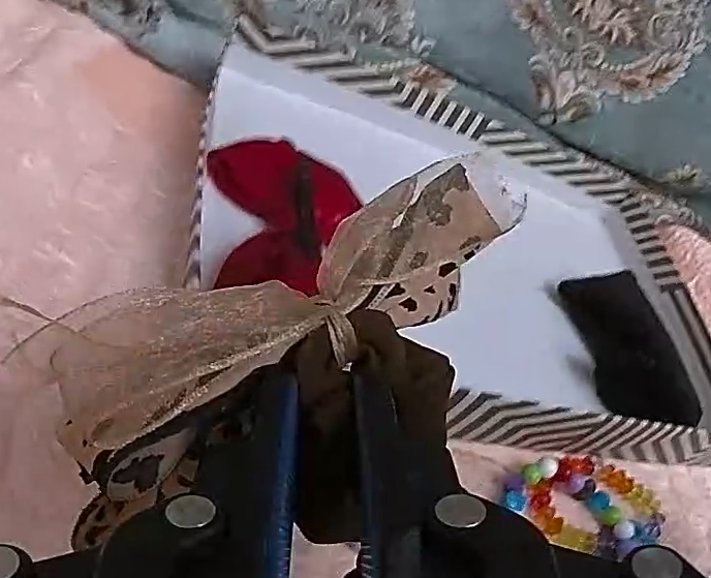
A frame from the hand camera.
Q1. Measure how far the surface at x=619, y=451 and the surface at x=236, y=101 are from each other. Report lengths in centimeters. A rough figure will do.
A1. Looks like 28 cm.

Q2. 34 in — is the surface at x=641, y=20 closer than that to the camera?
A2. yep

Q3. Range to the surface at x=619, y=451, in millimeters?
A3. It's 291 mm away.

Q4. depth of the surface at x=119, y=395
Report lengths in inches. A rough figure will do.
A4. I'd estimate 5 in.

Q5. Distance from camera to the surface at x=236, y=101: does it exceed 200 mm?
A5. yep

